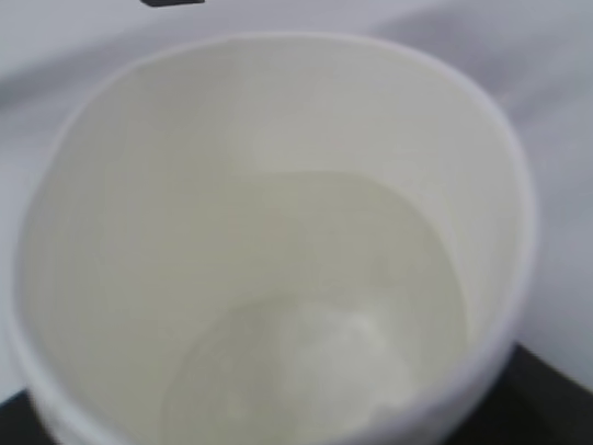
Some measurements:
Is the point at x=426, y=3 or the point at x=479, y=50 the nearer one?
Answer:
the point at x=479, y=50
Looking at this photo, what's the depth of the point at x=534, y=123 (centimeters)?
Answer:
26.4cm
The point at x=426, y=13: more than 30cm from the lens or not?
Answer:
yes
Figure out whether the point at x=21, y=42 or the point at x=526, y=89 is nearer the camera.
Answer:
the point at x=526, y=89
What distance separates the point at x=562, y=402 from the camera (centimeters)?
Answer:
7.1cm
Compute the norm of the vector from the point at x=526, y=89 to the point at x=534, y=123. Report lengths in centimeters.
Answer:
3.1cm
